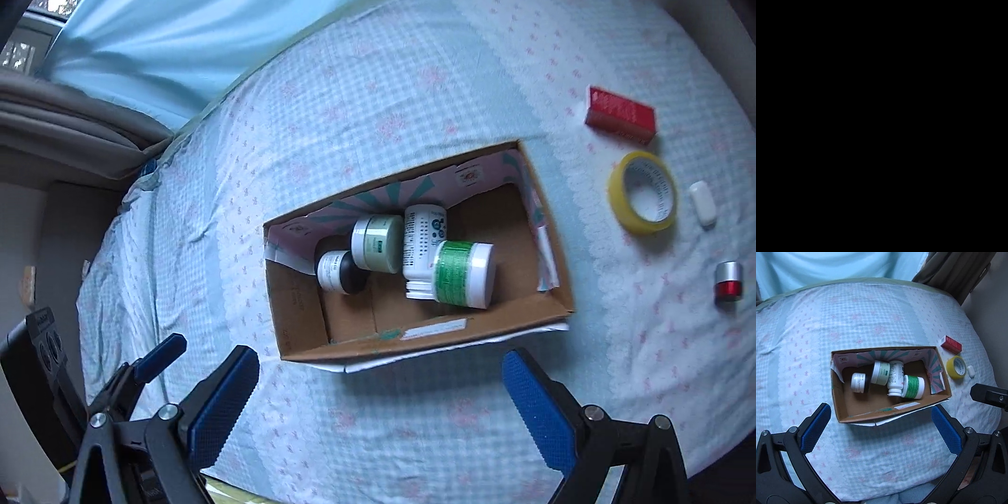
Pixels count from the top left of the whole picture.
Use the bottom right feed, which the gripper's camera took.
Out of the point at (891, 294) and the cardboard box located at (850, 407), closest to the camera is the cardboard box located at (850, 407).
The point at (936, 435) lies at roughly 0.420 metres from the camera.
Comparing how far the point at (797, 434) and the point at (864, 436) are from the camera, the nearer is the point at (797, 434).
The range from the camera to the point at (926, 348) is 0.392 metres.
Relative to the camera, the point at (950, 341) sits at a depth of 0.520 metres.
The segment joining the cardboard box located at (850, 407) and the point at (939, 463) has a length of 0.457 metres.
